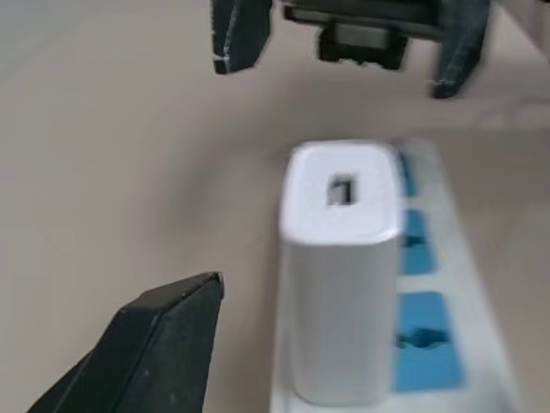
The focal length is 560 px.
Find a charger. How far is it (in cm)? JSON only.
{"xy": [341, 272], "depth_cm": 11.5}
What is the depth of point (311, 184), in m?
0.126
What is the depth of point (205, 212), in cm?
24.4
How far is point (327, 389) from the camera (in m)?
0.134
